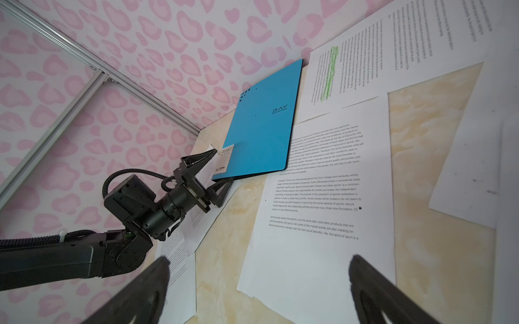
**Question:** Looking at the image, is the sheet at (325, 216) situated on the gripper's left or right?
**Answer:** Compared with the jaws, the sheet at (325, 216) is off to the right.

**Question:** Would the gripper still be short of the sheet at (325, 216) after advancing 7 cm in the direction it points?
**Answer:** yes

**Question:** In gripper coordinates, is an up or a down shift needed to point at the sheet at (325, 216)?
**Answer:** For pointing at the sheet at (325, 216), the required vertical shift in the gripper's own frame is down.

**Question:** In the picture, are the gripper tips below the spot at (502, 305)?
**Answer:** No.

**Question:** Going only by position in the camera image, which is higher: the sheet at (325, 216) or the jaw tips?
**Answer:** The sheet at (325, 216) is higher in the camera image.

